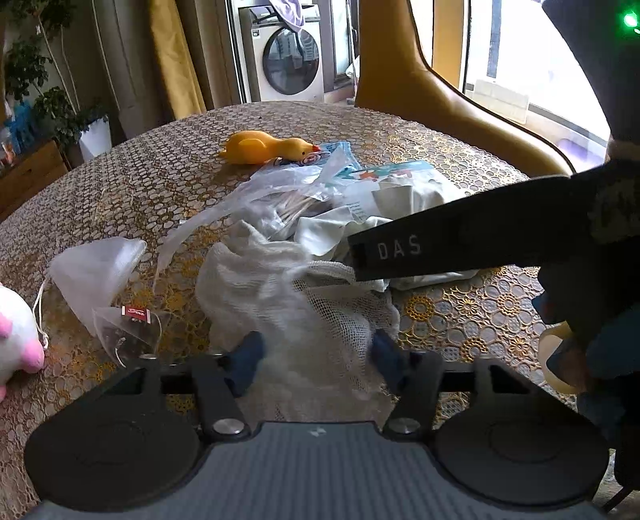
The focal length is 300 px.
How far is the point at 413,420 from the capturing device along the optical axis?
0.201 ft

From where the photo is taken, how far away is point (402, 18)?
50.0 cm

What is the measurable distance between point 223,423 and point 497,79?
258.3 cm

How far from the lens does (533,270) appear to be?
194 mm

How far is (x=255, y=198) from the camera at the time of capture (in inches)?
8.32

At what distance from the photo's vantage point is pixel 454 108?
1.803 ft

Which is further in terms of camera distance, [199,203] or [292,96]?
[292,96]

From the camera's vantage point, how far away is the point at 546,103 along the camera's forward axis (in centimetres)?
150.4

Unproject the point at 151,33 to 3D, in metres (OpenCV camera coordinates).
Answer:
(-0.786, -1.100, 0.924)

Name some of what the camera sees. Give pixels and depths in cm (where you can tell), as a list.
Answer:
- tea bag (128, 324): 15.5 cm
- white mesh cloth (296, 296)
- yellow duck toy (260, 146): 30.9 cm
- small white pouch (92, 272): 18.7 cm

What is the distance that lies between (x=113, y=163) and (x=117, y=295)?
1.158 feet

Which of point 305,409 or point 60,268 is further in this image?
point 60,268

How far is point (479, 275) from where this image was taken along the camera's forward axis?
0.196 meters

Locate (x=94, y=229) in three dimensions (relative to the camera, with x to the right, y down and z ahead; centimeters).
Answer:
(-26.1, -4.4, 27.9)

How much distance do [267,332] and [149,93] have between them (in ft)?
5.435

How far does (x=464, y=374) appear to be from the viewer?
0.082 metres

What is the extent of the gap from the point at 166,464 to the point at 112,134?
191.3 cm

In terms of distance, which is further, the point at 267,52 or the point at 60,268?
the point at 267,52
